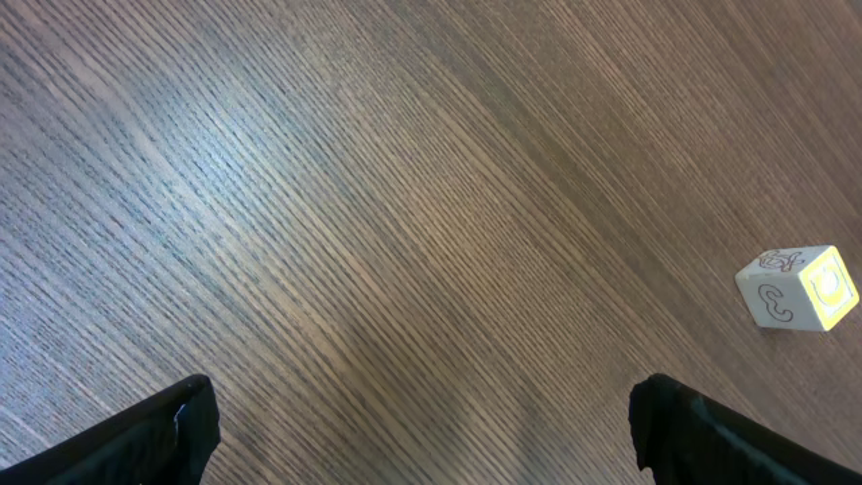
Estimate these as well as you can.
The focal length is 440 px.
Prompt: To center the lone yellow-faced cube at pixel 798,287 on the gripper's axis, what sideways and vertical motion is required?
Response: Right: 16.5 centimeters; down: 3.1 centimeters

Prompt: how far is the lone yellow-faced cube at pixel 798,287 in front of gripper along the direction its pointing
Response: Approximately 9.6 centimeters

